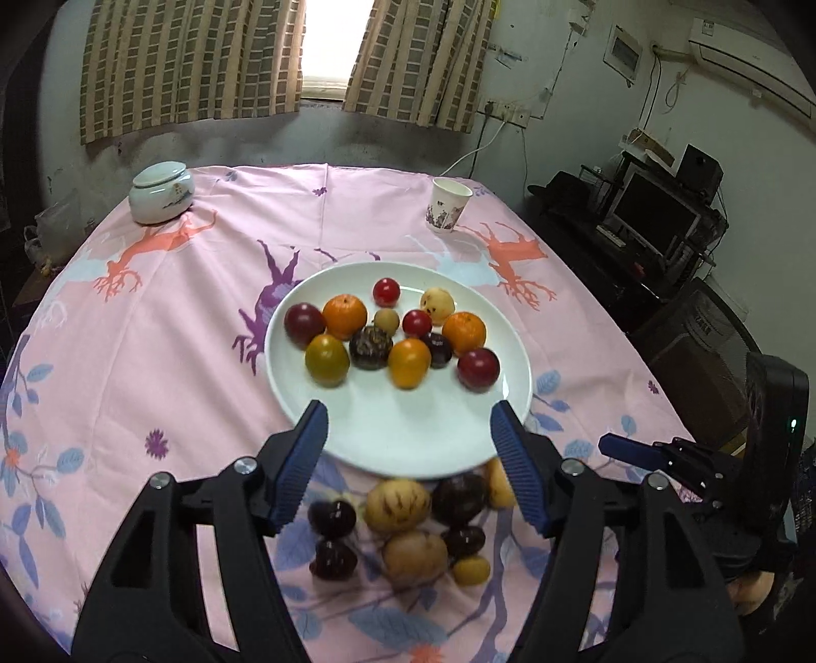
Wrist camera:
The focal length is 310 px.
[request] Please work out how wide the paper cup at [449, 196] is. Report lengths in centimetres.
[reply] 5.9 centimetres
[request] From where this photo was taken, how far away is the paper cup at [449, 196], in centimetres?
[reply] 48.2 centimetres
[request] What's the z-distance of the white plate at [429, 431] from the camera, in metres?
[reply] 0.258 metres
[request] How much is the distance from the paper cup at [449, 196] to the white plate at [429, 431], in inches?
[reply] 14.9 inches
